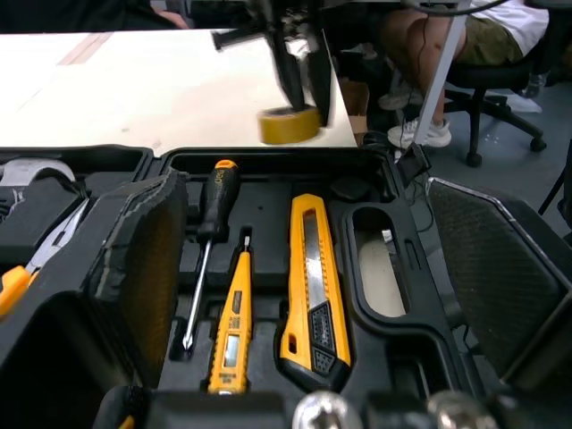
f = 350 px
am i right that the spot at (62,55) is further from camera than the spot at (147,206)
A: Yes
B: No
A

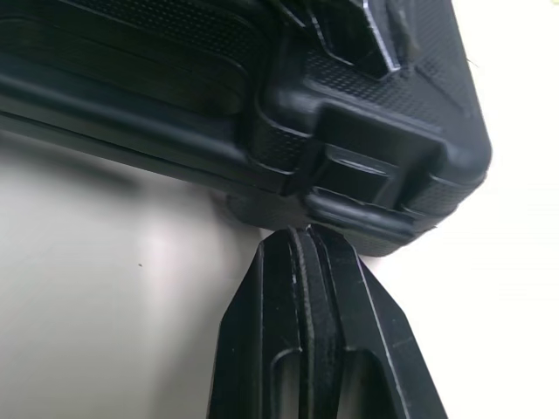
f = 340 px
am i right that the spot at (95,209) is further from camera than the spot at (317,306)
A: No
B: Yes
B

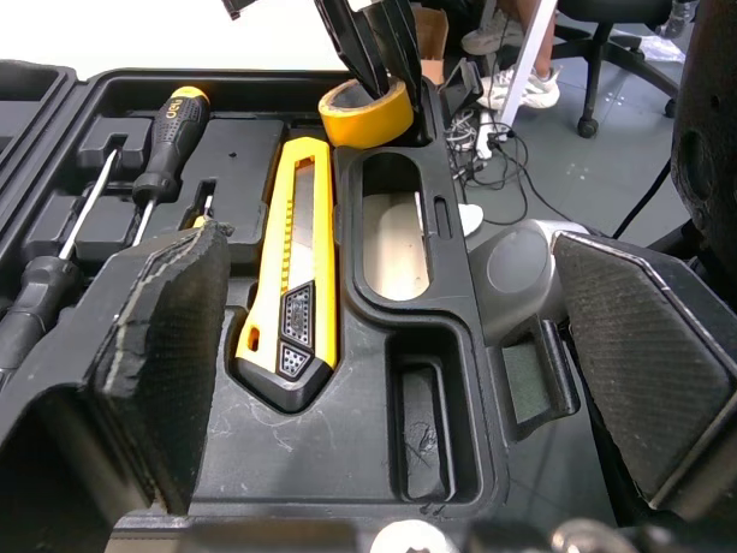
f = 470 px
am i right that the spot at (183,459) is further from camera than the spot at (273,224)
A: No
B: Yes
A

